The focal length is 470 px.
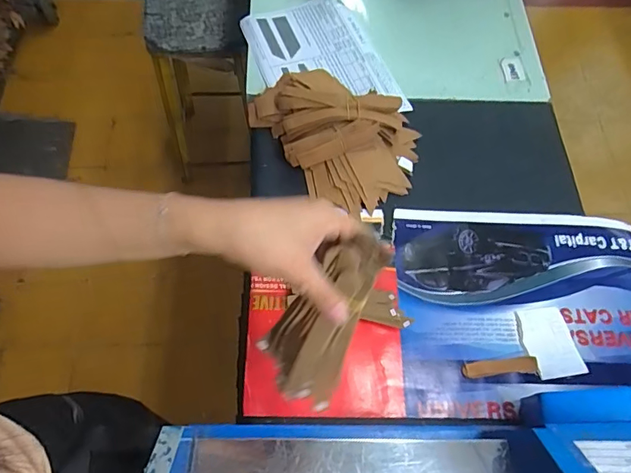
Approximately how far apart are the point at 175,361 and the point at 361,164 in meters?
0.975

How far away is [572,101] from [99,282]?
179.4 centimetres

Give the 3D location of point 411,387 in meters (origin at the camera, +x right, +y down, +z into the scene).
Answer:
(0.123, 0.193, 0.600)

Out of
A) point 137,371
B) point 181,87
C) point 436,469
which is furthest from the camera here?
point 181,87

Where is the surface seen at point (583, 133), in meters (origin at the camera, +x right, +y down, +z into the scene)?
(0.988, -0.381, 1.732)

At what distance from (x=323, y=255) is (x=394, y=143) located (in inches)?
16.63

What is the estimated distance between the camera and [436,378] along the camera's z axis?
1.992 ft

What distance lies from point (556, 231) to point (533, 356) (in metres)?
0.199

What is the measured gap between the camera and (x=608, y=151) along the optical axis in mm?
1712

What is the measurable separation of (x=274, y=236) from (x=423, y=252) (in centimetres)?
40.1

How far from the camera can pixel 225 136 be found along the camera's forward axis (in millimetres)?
1740

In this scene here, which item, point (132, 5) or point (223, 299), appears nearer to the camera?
point (223, 299)

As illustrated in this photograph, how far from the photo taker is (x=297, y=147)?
675 millimetres

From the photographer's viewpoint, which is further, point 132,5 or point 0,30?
point 132,5

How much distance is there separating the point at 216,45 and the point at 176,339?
0.835m

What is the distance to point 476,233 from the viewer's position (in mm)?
690

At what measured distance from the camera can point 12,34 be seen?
1548 millimetres

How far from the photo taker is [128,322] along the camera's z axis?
1.392 metres

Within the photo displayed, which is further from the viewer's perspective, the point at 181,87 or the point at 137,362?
the point at 181,87

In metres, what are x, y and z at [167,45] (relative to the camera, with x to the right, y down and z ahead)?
(-0.338, -0.437, 1.071)

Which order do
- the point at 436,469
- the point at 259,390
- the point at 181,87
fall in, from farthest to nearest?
the point at 181,87 → the point at 259,390 → the point at 436,469

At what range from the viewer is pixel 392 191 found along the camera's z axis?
0.706 meters

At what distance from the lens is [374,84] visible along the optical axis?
0.801 m
